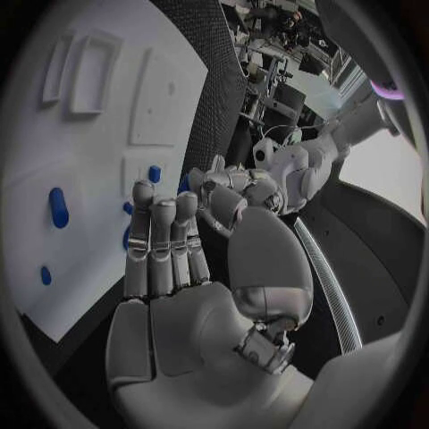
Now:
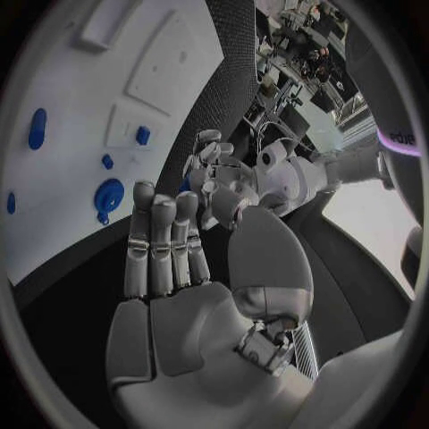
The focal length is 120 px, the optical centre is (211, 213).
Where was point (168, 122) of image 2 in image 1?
[173, 153]
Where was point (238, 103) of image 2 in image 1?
[231, 104]
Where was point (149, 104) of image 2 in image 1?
[153, 144]
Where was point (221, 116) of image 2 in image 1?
[219, 123]
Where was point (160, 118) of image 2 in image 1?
[165, 152]
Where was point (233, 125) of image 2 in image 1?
[233, 125]
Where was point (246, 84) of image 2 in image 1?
[234, 82]
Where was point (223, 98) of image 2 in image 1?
[217, 107]
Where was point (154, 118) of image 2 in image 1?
[160, 154]
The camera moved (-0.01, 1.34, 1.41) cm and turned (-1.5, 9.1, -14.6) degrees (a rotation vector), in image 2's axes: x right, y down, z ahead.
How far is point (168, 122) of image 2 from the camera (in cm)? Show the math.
In image 1: (173, 153)
Lens distortion: too large to triangulate
Depth: about 19.8 cm
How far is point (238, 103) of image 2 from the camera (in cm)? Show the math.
In image 1: (231, 104)
Lens distortion: too large to triangulate
Depth: about 37.5 cm
